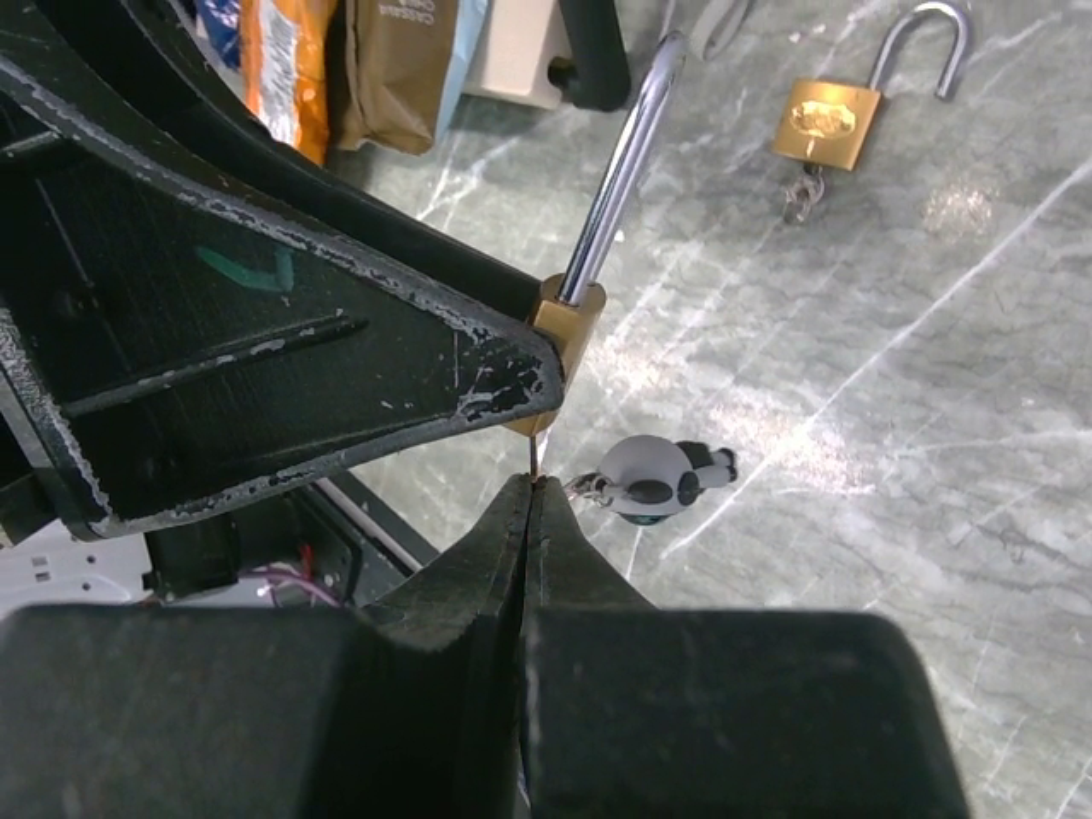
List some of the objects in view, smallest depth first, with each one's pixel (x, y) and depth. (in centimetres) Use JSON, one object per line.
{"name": "grey cartoon keychain", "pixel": [645, 480], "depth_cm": 18.5}
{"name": "brown snack packet", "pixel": [398, 57], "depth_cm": 36.2}

